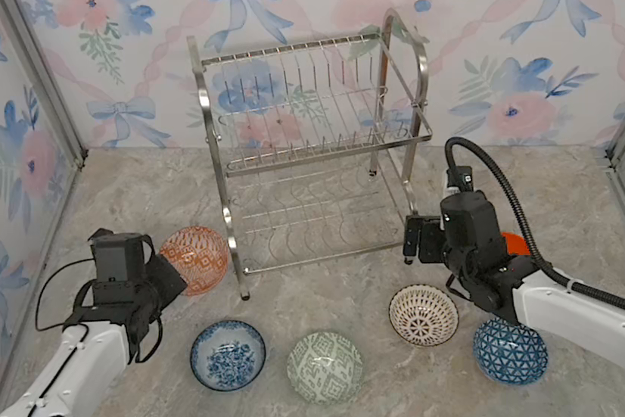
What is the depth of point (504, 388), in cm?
89.9
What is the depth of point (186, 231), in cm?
92.8
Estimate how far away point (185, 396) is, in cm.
89.4
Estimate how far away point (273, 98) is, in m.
1.15
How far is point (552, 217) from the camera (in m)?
1.12
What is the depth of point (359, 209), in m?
1.14
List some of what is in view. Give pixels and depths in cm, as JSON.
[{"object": "green pattern bowl", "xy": [332, 376], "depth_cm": 90.3}]
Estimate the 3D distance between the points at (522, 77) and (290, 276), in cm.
60.4
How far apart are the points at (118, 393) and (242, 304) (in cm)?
24.3
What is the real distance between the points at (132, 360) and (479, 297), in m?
0.41
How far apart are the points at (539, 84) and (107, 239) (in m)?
0.88
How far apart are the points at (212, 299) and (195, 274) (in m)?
0.08
